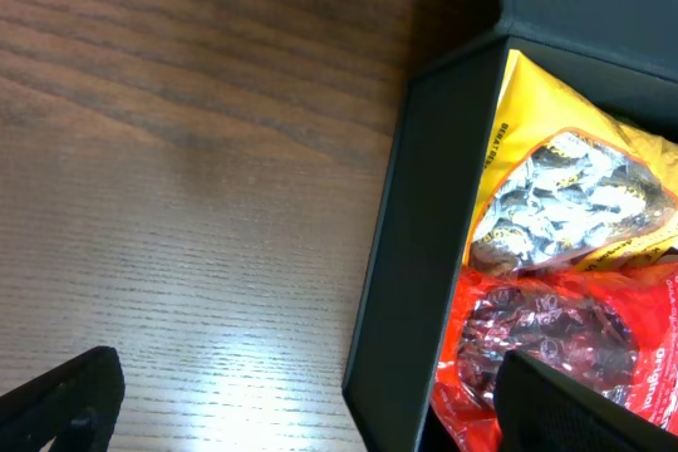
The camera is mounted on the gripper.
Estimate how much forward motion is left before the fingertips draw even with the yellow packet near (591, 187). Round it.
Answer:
Close to 3 in.
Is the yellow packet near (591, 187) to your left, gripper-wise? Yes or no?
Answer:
No
